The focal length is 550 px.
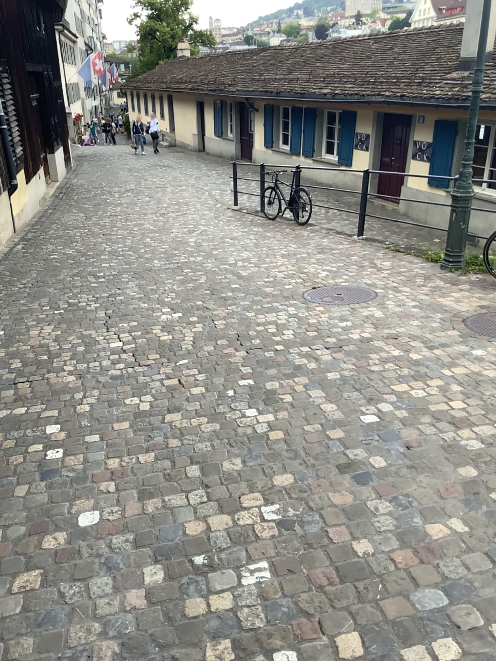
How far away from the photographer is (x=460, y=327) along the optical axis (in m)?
4.37

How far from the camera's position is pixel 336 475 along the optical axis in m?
2.55

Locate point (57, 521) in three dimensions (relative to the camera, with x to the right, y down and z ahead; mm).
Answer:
(-807, 843, 2328)

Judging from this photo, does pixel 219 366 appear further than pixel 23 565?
Yes

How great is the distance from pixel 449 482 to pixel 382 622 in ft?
2.79

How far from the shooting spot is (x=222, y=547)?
2117 mm

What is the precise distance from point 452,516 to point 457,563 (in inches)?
10.5

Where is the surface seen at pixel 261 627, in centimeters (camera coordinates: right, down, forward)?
(4, 97, 175)

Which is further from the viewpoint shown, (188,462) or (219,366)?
(219,366)

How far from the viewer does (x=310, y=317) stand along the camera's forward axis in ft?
15.8

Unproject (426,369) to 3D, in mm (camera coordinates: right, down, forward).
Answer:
(1193, 306, 3646)

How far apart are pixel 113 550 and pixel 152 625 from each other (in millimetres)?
421

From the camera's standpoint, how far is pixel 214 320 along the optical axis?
4.81 m

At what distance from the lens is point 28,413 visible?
131 inches

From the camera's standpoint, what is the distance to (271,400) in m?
3.36

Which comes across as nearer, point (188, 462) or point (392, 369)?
point (188, 462)

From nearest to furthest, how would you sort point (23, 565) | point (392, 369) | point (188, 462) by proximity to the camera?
point (23, 565) < point (188, 462) < point (392, 369)

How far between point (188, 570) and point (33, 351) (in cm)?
276

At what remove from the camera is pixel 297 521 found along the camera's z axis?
2240mm

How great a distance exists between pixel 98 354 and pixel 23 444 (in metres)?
1.28

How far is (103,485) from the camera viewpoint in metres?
2.57

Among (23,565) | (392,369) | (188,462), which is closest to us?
(23,565)

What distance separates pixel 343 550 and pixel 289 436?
903 millimetres
